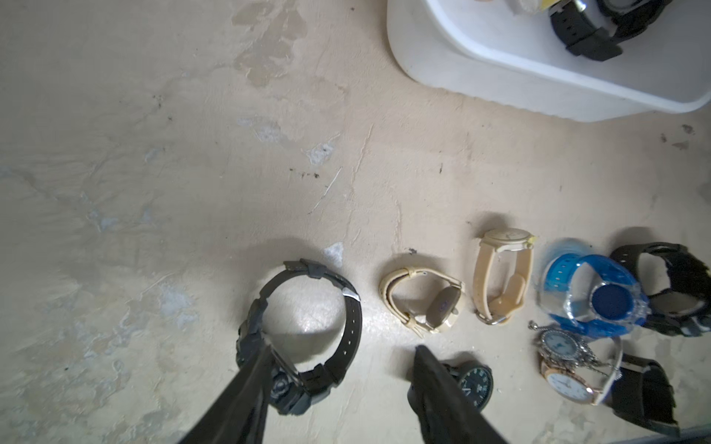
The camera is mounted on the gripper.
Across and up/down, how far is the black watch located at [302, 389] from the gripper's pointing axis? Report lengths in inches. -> Left 0.9 inches, down 2.0 inches
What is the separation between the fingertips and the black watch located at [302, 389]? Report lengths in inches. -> 2.3 inches
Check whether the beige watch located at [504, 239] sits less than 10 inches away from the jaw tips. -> Yes
